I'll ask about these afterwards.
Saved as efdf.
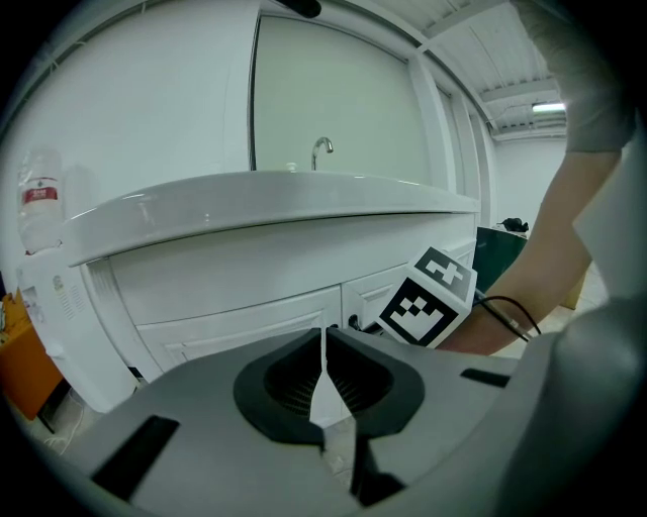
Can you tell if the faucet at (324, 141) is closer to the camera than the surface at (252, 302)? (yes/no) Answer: no
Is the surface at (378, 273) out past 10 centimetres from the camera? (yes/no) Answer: yes
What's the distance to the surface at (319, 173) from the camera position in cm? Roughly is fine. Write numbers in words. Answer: fourteen centimetres
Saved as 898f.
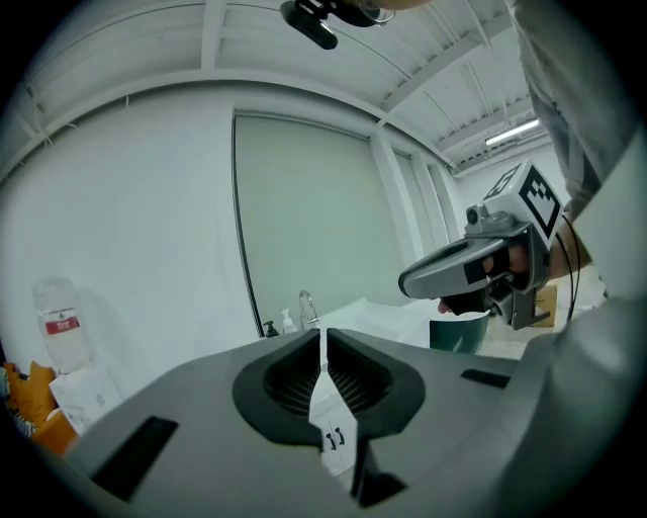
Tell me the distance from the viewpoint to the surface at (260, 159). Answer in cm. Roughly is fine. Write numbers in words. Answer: one hundred one centimetres
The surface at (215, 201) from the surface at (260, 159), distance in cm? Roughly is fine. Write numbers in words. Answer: fifty-six centimetres
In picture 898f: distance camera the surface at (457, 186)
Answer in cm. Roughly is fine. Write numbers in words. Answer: three hundred seven centimetres
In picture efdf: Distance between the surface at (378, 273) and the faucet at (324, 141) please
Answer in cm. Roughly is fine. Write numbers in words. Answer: fifty centimetres
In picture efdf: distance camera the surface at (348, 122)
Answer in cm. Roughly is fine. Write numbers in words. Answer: seventy-nine centimetres
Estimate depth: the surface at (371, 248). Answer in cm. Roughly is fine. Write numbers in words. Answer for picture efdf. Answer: twenty-two centimetres
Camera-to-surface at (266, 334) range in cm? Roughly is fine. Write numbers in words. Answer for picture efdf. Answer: nineteen centimetres
